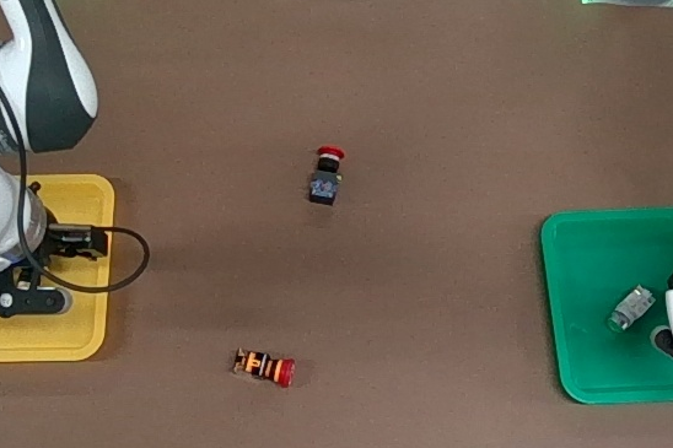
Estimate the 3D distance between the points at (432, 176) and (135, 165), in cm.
42.9
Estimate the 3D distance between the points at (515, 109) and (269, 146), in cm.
36.8
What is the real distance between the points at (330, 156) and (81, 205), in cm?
36.0
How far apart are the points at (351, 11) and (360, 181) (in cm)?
27.7
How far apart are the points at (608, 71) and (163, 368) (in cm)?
78.6
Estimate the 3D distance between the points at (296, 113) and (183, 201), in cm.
21.4
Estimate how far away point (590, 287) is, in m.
1.10
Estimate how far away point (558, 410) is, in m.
1.04
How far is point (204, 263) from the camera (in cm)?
110.8
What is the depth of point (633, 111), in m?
1.18
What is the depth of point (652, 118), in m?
1.18
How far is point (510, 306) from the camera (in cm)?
108.7
